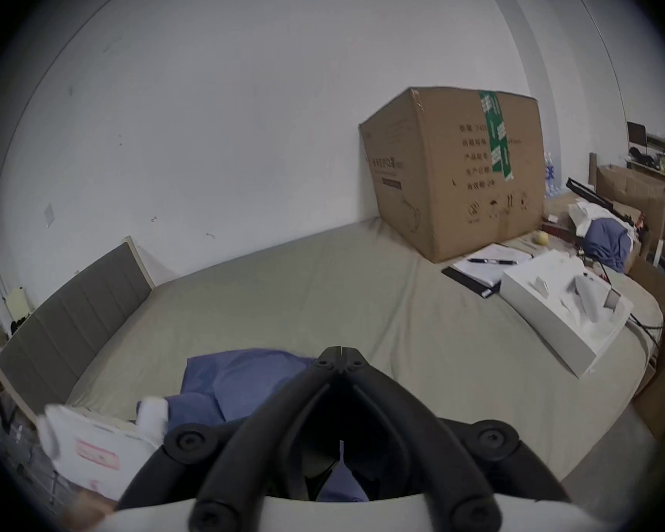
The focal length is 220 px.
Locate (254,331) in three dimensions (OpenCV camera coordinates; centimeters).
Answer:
(-20.3, 17.0, 53.3)

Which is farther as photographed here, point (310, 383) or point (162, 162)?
point (162, 162)

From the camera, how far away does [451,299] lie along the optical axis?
1.475ft

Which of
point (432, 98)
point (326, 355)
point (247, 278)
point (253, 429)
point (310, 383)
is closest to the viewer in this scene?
point (253, 429)

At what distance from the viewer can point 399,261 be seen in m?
0.666

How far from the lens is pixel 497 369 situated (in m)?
0.268

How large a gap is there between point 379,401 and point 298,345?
16.43 inches

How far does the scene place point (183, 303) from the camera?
797mm

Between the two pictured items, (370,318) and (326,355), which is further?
(370,318)

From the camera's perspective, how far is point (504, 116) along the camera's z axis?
0.408m

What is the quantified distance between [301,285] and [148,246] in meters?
1.139

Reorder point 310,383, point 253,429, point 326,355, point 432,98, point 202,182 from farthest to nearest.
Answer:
point 202,182, point 432,98, point 326,355, point 310,383, point 253,429

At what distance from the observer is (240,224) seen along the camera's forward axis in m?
1.092

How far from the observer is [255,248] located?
1.156 meters

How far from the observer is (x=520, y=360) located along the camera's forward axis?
0.852ft

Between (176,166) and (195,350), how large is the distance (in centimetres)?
97.1

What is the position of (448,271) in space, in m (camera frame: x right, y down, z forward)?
(0.315, 0.016, 0.543)

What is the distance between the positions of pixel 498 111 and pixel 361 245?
2.225ft

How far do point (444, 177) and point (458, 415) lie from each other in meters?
0.528

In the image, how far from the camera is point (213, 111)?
0.817 m

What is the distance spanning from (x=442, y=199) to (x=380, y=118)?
1.273ft

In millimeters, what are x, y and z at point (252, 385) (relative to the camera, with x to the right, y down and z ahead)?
(-157, 235, 371)
